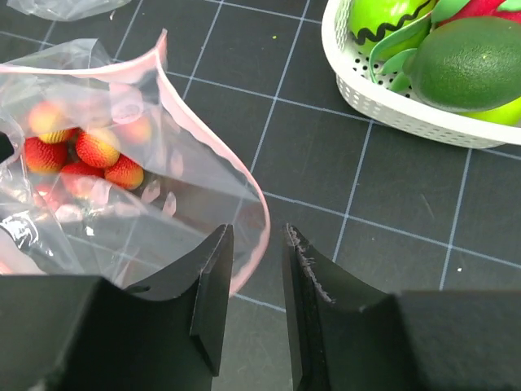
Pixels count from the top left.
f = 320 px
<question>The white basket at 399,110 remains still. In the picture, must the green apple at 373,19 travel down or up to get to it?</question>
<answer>down</answer>
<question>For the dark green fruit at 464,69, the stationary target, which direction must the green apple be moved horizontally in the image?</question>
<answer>right</answer>
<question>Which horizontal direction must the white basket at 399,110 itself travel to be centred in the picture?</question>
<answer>left</answer>
